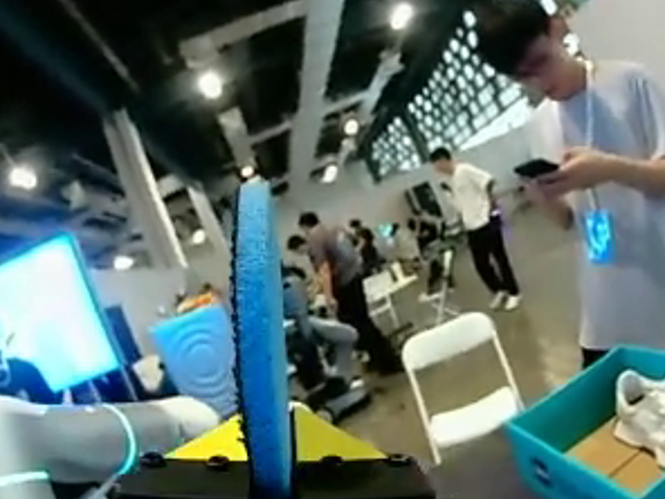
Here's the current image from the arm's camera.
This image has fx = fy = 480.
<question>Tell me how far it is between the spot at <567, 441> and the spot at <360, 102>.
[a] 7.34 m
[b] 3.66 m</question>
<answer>[a] 7.34 m</answer>
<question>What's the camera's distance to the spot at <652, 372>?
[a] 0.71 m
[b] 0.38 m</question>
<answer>[a] 0.71 m</answer>
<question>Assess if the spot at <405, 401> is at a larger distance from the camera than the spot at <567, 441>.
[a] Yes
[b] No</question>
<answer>[a] Yes</answer>
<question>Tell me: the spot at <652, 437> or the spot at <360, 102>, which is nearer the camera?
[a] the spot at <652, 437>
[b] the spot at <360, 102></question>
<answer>[a] the spot at <652, 437></answer>
